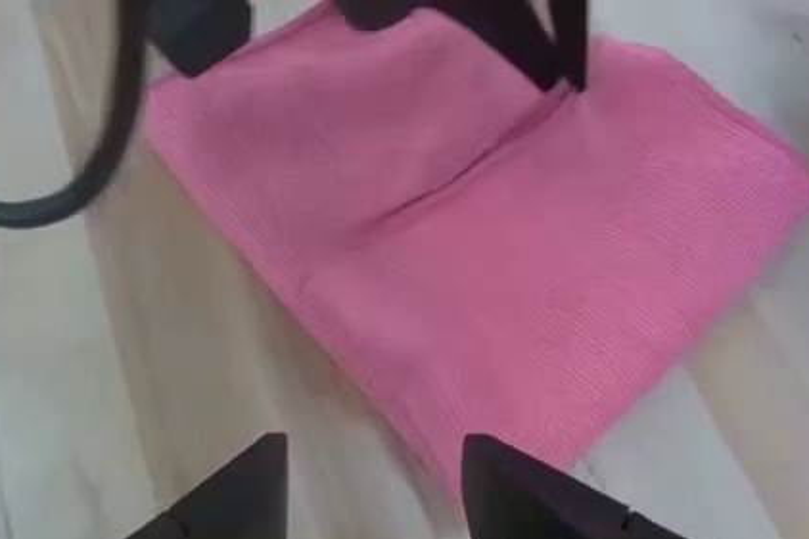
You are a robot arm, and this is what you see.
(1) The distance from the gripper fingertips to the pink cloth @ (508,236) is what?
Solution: 13 centimeters.
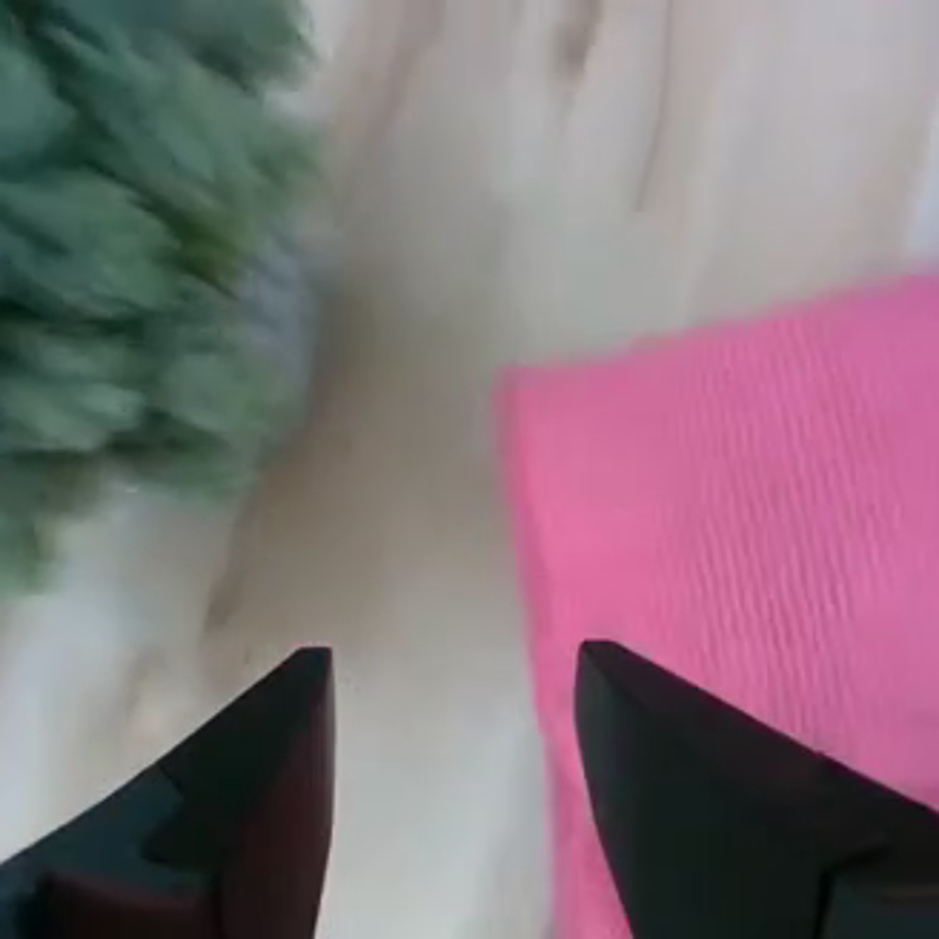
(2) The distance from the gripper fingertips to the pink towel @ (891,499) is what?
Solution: 11 centimeters.
